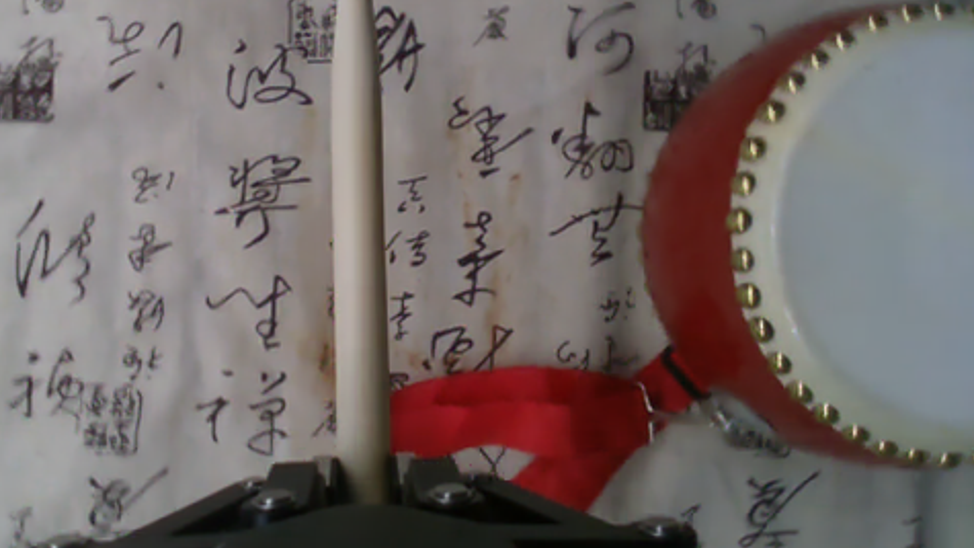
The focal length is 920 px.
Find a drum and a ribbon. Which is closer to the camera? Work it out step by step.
Drum: pixel (866, 226), depth ~ 32.5 cm
Ribbon: pixel (540, 421), depth ~ 41.2 cm
Depths: 32.5 < 41.2
Closer: drum
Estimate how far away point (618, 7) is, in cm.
44.0
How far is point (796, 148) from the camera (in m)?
0.327
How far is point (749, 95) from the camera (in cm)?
34.7
